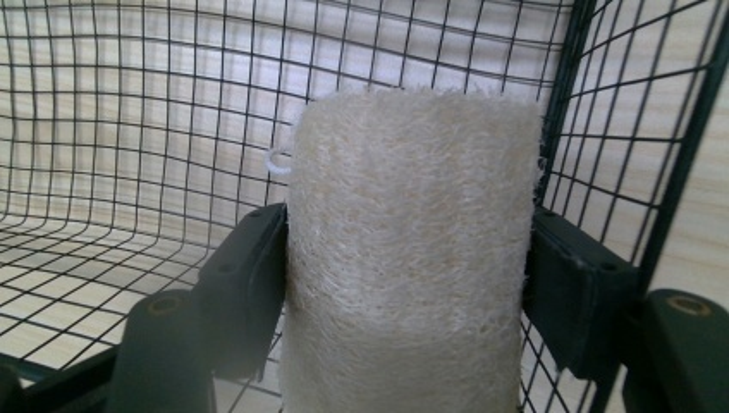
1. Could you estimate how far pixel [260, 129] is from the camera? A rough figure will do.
Around 16 cm.
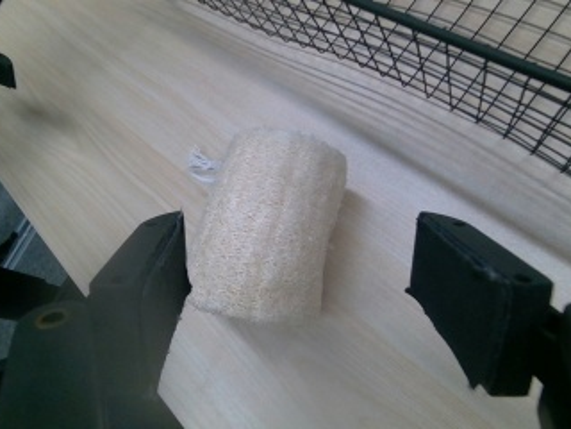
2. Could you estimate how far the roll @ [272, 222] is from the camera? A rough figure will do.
Around 15 cm.
